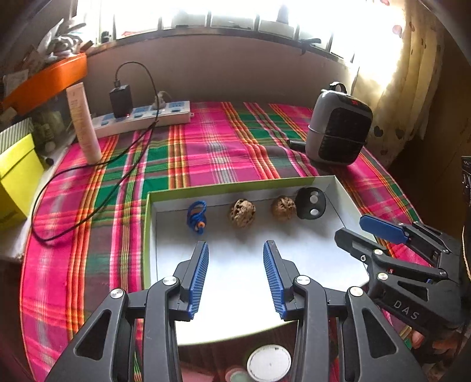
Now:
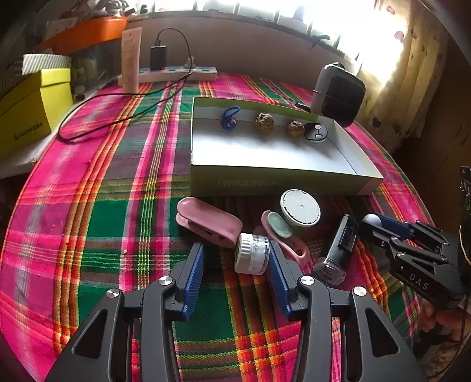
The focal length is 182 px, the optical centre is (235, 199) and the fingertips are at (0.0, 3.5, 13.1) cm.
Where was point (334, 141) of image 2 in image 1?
[334, 204]
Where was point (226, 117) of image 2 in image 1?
[191, 219]
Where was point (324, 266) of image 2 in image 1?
out of view
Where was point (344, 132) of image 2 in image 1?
[346, 195]
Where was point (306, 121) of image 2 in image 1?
[299, 187]
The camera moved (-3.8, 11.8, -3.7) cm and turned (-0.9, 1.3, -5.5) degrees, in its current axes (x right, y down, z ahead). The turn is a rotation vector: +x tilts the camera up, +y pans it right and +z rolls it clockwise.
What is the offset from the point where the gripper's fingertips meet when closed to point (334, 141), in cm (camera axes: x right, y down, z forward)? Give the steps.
Same point in image 1: (334, 204)
Lens distortion: too large to triangulate
Estimated depth: about 27.2 cm
Right of the camera: about 17.4 cm
Down from the camera: about -10.2 cm
Offset = (right, down, depth) - fingertips = (17.4, -10.2, 27.2) - (0.0, 3.5, 13.1) = (17.4, -13.7, 14.1) cm
Would closing now pinch that exact spot? no
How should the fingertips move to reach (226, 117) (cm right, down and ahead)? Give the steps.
Same point in image 1: (191, 219)
Lens distortion: too large to triangulate
Estimated depth: about 21.5 cm
Right of the camera: about -1.2 cm
Down from the camera: about -10.6 cm
Offset = (right, down, depth) - fingertips = (-1.2, -10.6, 21.5) - (0.0, 3.5, 13.1) = (-1.2, -14.1, 8.4) cm
Would closing now pinch that exact spot? no
